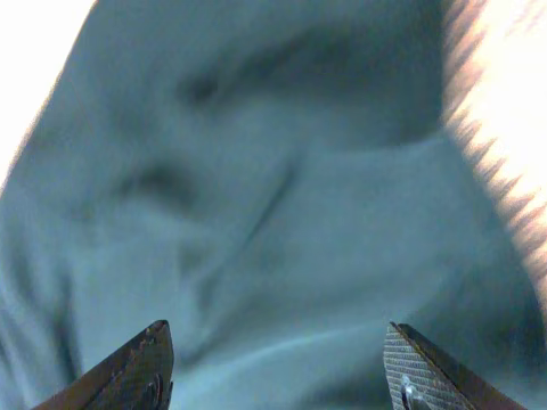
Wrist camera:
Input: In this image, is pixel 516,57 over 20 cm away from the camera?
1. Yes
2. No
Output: 2
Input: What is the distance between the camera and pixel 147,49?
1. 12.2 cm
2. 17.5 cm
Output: 2
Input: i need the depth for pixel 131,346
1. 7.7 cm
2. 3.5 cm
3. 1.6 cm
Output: 1
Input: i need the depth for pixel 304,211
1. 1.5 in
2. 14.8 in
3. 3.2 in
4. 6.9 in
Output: 4
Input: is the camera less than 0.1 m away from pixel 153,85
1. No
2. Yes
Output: 1
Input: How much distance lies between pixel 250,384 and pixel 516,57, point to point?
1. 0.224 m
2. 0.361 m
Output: 1
